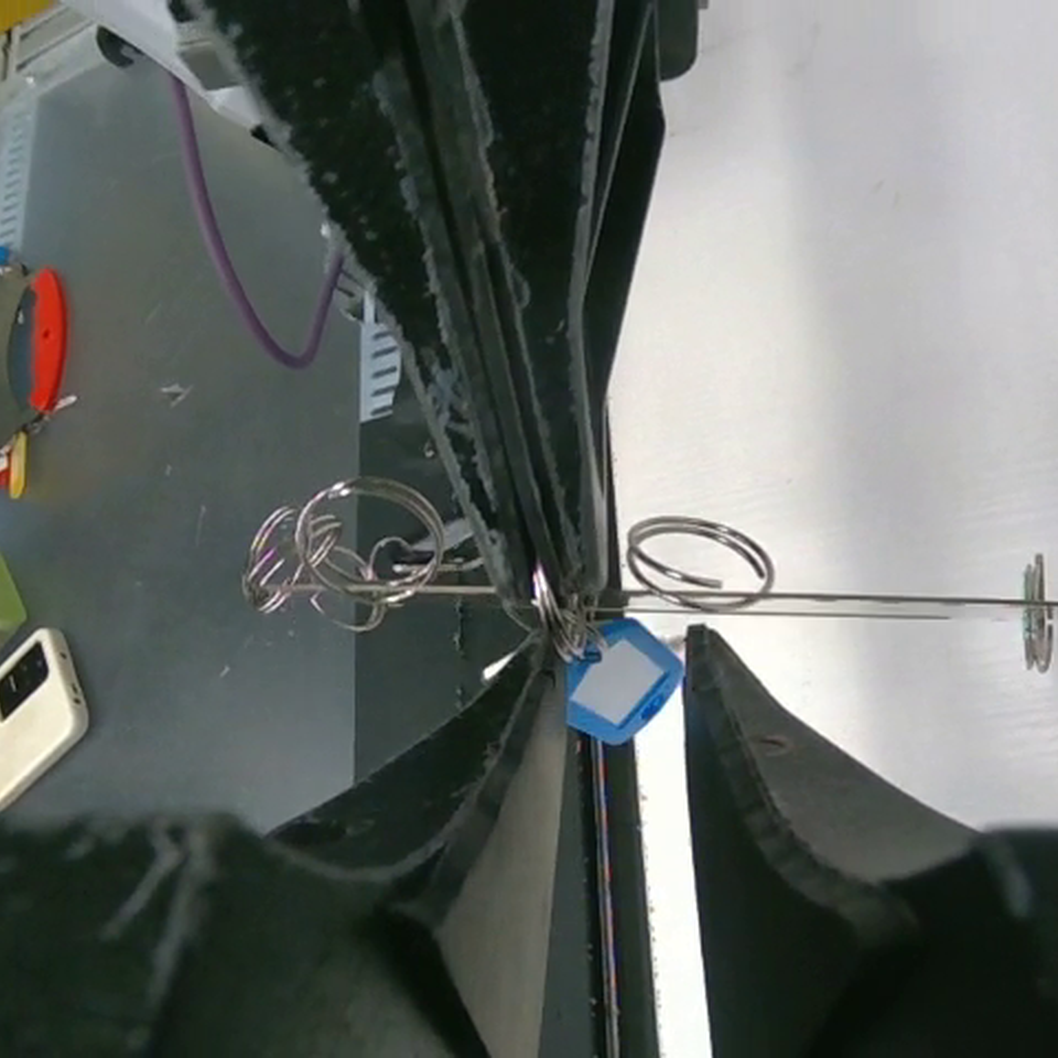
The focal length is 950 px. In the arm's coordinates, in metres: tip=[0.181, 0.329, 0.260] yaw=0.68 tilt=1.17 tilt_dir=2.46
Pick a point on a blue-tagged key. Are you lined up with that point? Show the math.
Blue-tagged key: at (627, 673)
Going straight down, the gripper lands at: (656, 659)
Error right in the image ≈ -0.005 m
Error up in the image ≈ -0.002 m
Image right, in the arm's axes = (cos(yaw), sin(yaw)) = (cos(0.68), sin(0.68)) = (0.778, 0.629)
Image up, in the arm's axes = (-sin(yaw), cos(yaw)) = (-0.629, 0.778)
Move = error right * image right + error up * image up = -0.005 * (0.778, 0.629) + (-0.002) * (-0.629, 0.778) = (-0.003, -0.005) m
New position = tip + move = (0.181, 0.329) + (-0.003, -0.005) = (0.178, 0.324) m
Distance to move = sqrt((-0.003)^2 + (-0.005)^2) = 0.006 m
Lined up (within 0.02 m)? 0.006 < 0.02, so yes
